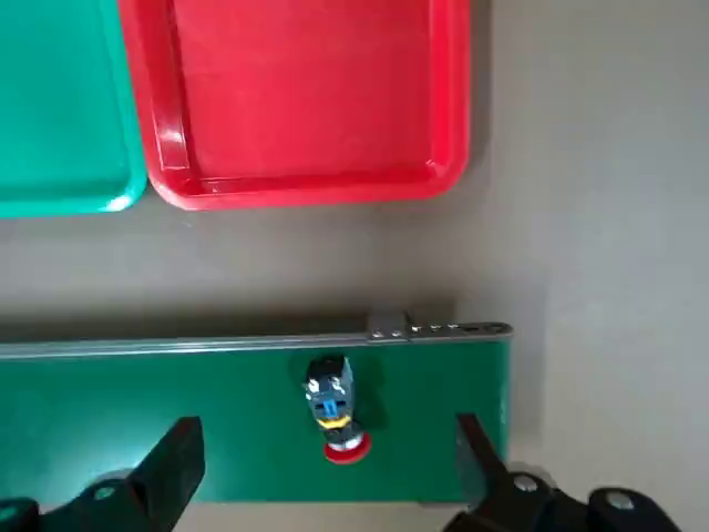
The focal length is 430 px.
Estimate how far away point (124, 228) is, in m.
0.401
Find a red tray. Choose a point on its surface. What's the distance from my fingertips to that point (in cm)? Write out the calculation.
Where the fingertips would meet: pixel (332, 418), depth: about 15.6 cm
Red tray: pixel (277, 102), depth: about 36.1 cm
Ahead = object depth - fingertip depth = 36.1 - 15.6 = 20.5 cm
Right of the fingertips: about -5.8 cm
Down from the fingertips: about -19.4 cm
Straight-line distance = sqrt(ahead^2 + right^2 + down^2) = sqrt(20.5^2 + (-5.8)^2 + (-19.4)^2) = 28.8 cm
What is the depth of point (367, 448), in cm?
34.0
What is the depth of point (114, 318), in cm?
42.4
